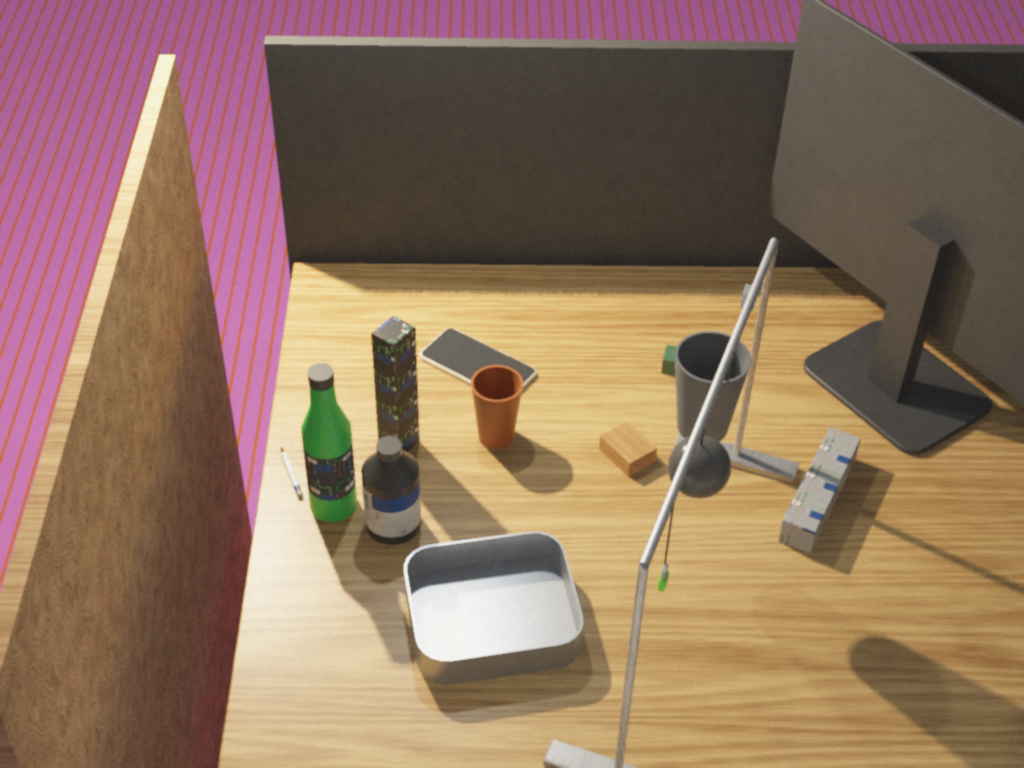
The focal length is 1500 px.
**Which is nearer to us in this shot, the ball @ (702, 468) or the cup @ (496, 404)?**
The ball

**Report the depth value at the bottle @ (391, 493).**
1.77 metres

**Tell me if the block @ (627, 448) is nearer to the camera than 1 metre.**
No

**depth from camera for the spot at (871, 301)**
2.18 metres

